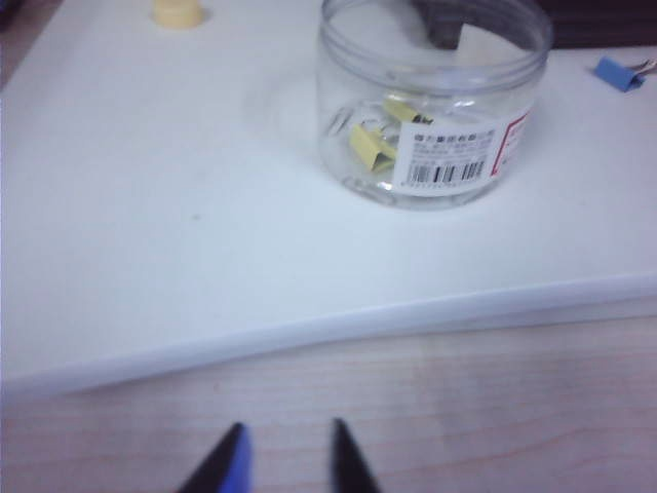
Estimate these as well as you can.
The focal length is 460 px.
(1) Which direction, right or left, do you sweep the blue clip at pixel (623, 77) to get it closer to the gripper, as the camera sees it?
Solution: left
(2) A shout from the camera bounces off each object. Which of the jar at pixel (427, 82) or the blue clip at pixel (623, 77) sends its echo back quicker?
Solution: the jar
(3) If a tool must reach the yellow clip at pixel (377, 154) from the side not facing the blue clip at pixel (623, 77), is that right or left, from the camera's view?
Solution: left
